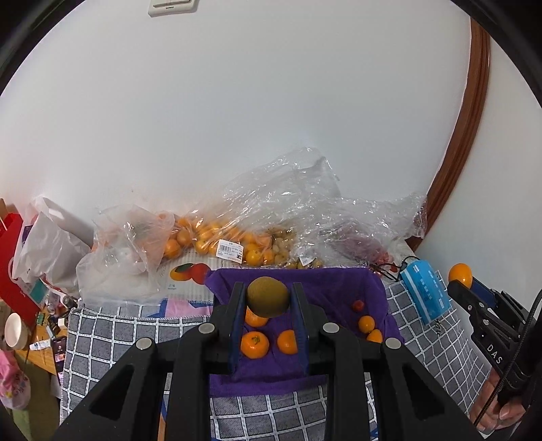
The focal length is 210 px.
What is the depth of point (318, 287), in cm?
39.5
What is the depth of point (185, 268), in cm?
38.5
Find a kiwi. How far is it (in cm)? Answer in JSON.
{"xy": [268, 297], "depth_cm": 10.8}
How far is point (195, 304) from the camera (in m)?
0.334
